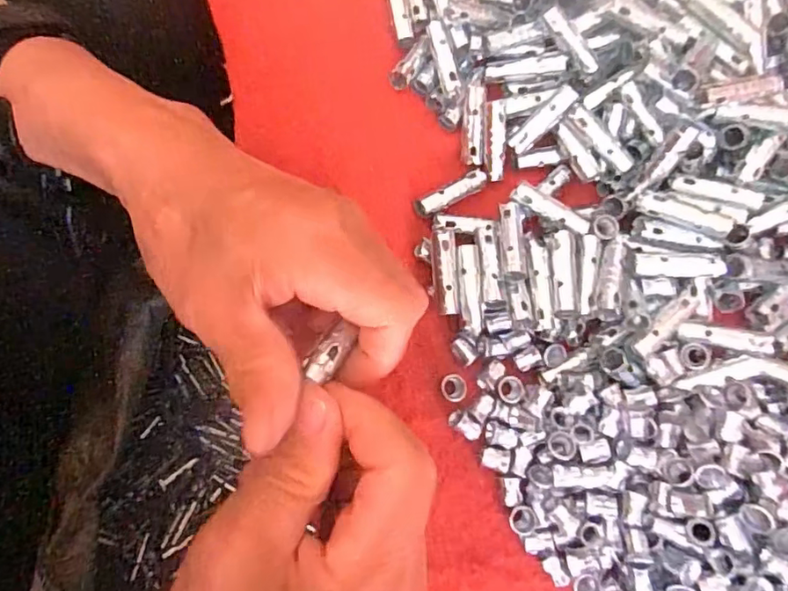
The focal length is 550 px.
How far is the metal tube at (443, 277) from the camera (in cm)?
25.9
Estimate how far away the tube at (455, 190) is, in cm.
27.7
